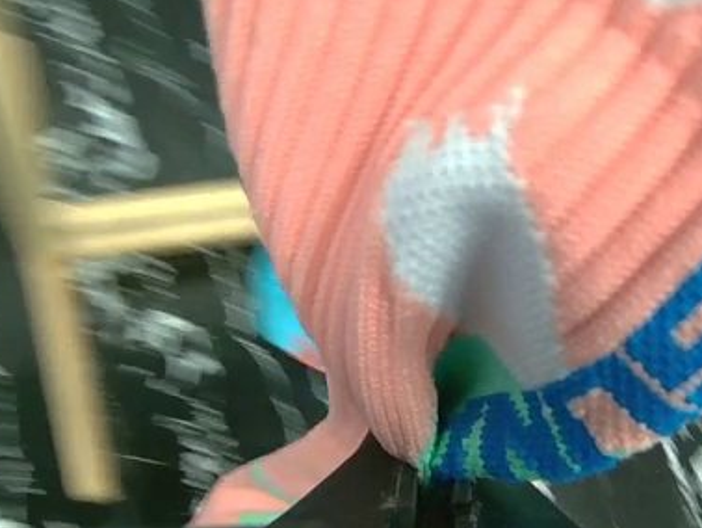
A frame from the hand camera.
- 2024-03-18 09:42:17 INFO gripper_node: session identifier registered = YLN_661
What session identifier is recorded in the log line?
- The recorded session identifier is YLN_661.
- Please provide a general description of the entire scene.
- A pink ribbed knitted item, apparently a sock, with grey, blue and green patterned areas fills much of the view and is gathered at the dark gripper at the bottom. Behind it, pale wooden strips and a bright blue object are visible against a blurred black and white background.
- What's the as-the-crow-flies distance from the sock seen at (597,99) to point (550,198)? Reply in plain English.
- Taking depth into account, the sock seen at (597,99) and point (550,198) are 1.1cm apart.
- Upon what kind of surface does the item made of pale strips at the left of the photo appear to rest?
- A black and white patterned surface
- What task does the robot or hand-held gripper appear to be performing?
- Gripping and lifting a knitted item
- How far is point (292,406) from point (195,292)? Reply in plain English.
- As the crow flies, point (292,406) to point (195,292) is 8.8cm.
